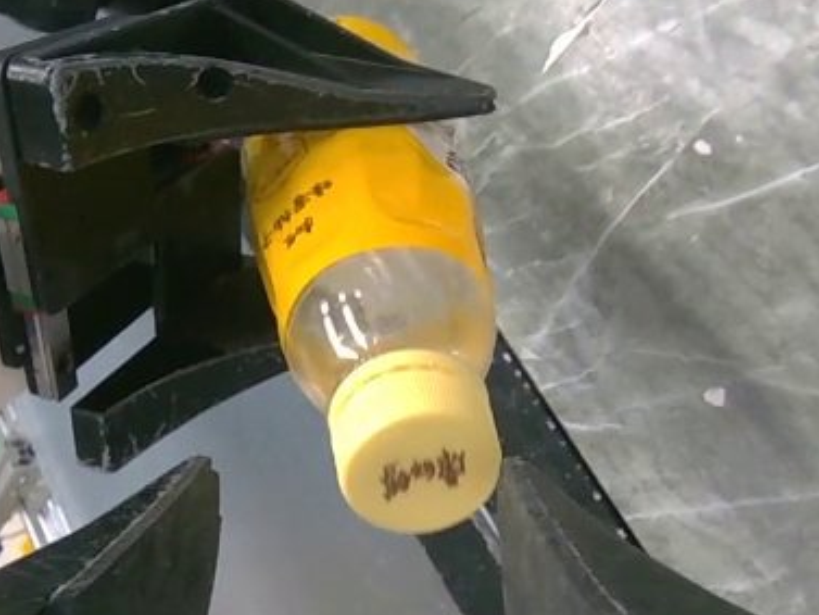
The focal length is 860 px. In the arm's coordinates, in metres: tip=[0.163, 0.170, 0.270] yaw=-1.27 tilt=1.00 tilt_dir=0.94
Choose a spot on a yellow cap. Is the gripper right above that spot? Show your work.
Yellow cap: at (411, 431)
Spot straight below the gripper: (363, 471)
Gap right in the image ≈ 0.006 m
Gap up in the image ≈ 0.007 m
Image right, in the arm's axes = (cos(yaw), sin(yaw)) = (cos(-1.27), sin(-1.27)) = (0.296, -0.955)
Image up, in the arm's axes = (-sin(yaw), cos(yaw)) = (0.955, 0.296)
Move = gap right * image right + gap up * image up = 0.006 * (0.296, -0.955) + 0.007 * (0.955, 0.296) = (0.008, -0.004) m
New position = tip + move = (0.163, 0.170) + (0.008, -0.004) = (0.171, 0.166) m
Length of the move = sqrt(0.008^2 + (-0.004)^2) = 0.009 m
Lined up (within 0.02 m)? 0.009 < 0.02, so yes
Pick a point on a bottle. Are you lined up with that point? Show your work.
Bottle: at (363, 218)
Spot straight below the gripper: (363, 471)
Gap right in the image ≈ -0.031 m
Gap up in the image ≈ 0.045 m
Image right, in the arm's axes = (cos(yaw), sin(yaw)) = (cos(-1.27), sin(-1.27)) = (0.296, -0.955)
Image up, in the arm's axes = (-sin(yaw), cos(yaw)) = (0.955, 0.296)
Move = gap right * image right + gap up * image up = -0.031 * (0.296, -0.955) + 0.045 * (0.955, 0.296) = (0.034, 0.043) m
New position = tip + move = (0.163, 0.170) + (0.034, 0.043) = (0.197, 0.213) m
Length of the move = sqrt(0.034^2 + 0.043^2) = 0.055 m
Lined up (within 0.02 m)? 0.055 >= 0.02, so no
